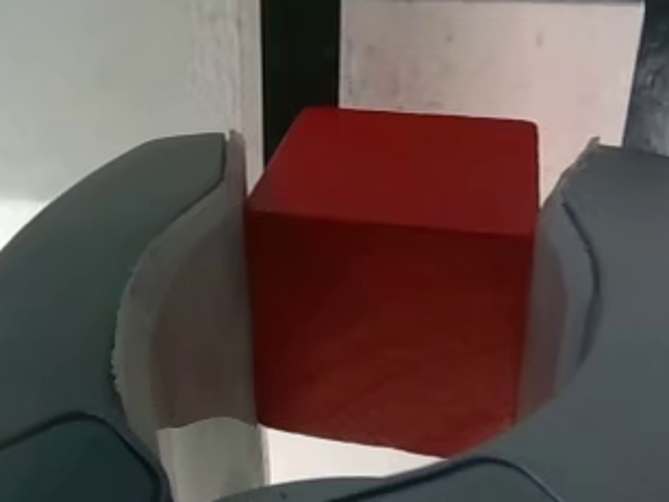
Find the distance between the surface at (639, 105) and the surface at (148, 51). Answer in centimetres.
Answer: Roughly 10.9cm.
Let me know the depth of the red cube near (392, 272). Answer in centimetres.
Answer: Close to 11.1cm.
Is the surface at (639, 105) more in the foreground than the surface at (105, 431)? True or false?
Answer: False.
Looking at this photo, what's the depth of the surface at (559, 463)? Answer in centimetres.
Answer: The depth is 6.5cm.
Which one is farther, camera-wise: the surface at (326, 16) or the surface at (524, 453)?
Answer: The surface at (326, 16) is further away.
